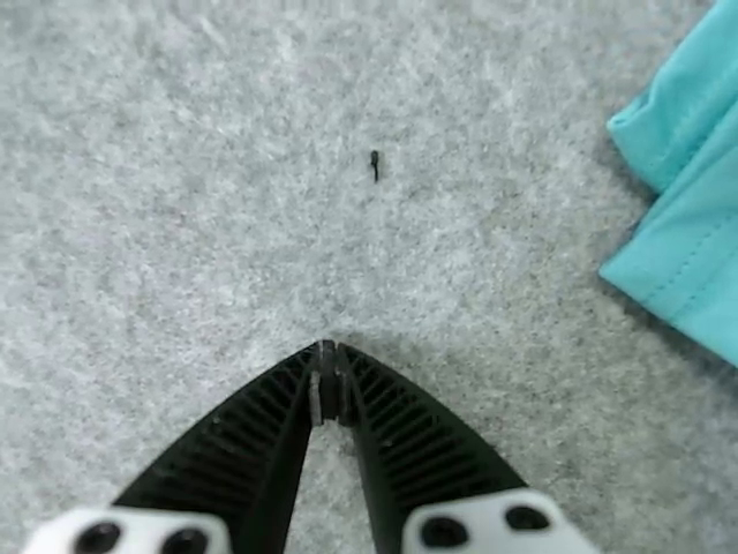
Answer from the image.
Is it the spot at pixel [640, 43] or the spot at pixel [32, 522] that's farther from the camera? -> the spot at pixel [32, 522]
In this picture, how far from the camera is the spot at pixel [407, 239]? -> 5in
Distance from the spot at pixel [240, 232] to the spot at pixel [296, 523]? -> 3in
What distance is the spot at pixel [240, 232] from the camera at? -> 5in
The spot at pixel [130, 372] is how far from the camera? -> 5in
Depth estimate for the spot at pixel [210, 47], please. -> 5in
